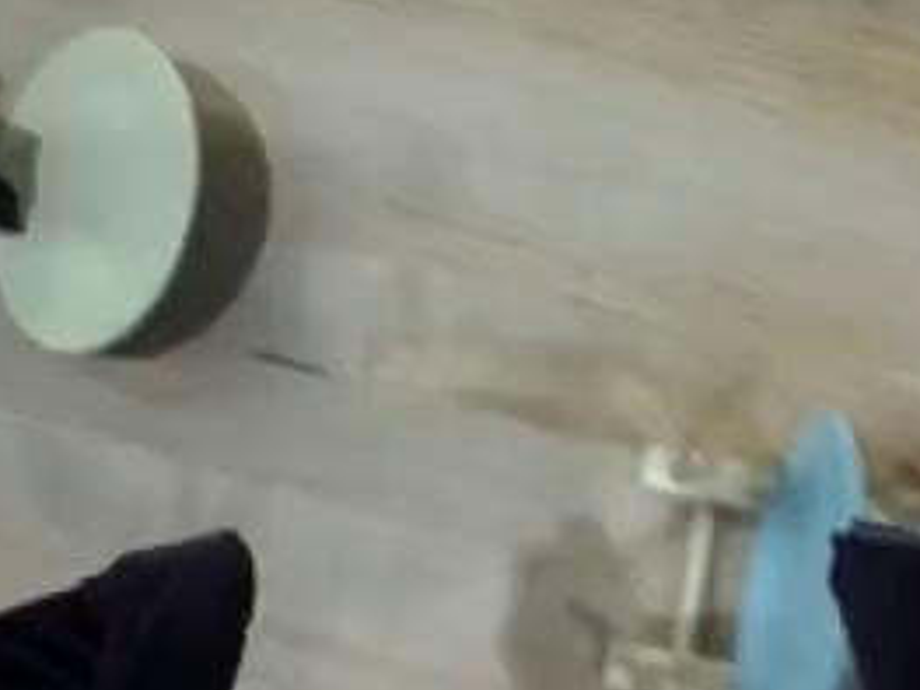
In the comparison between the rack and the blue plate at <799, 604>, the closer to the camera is the blue plate.
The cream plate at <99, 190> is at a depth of 17.8 in.
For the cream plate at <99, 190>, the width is 3.5 in.
